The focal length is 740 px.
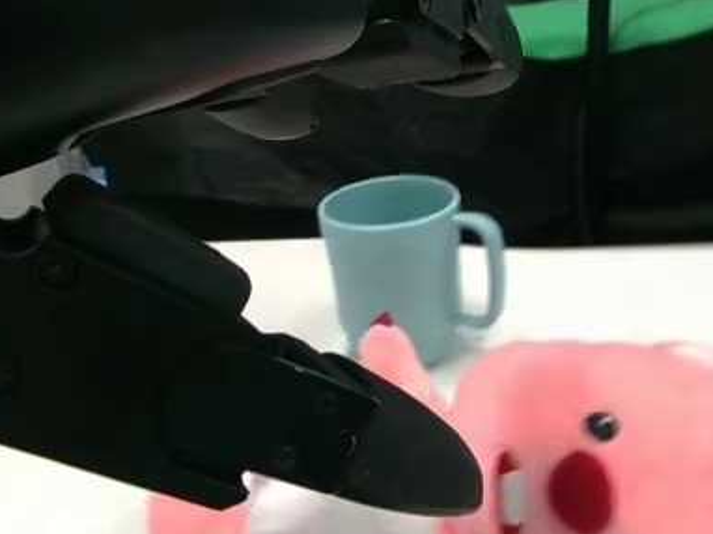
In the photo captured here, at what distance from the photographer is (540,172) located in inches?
34.42

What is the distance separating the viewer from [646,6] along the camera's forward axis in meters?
0.810

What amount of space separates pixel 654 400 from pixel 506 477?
5.1 cm

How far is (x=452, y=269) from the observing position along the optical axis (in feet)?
1.397

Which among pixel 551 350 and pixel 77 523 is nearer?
pixel 551 350

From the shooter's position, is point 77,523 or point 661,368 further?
point 77,523

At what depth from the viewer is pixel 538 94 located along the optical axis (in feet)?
2.743

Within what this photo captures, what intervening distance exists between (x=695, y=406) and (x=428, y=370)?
22.0cm

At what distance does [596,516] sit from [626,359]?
0.169 ft

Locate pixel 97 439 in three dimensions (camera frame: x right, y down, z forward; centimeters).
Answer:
(-3.4, 2.3, 9.9)

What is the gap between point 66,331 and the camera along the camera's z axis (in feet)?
0.308

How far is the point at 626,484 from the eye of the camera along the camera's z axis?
0.213 meters

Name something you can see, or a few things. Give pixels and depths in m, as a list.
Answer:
- doll [613, 518]: 0.211 m

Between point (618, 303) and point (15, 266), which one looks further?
point (618, 303)

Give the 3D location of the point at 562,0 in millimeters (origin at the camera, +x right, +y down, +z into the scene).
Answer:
(257, -332, 899)

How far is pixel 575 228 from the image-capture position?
0.888 metres

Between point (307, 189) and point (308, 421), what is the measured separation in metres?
0.898

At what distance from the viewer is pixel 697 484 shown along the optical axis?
212 mm
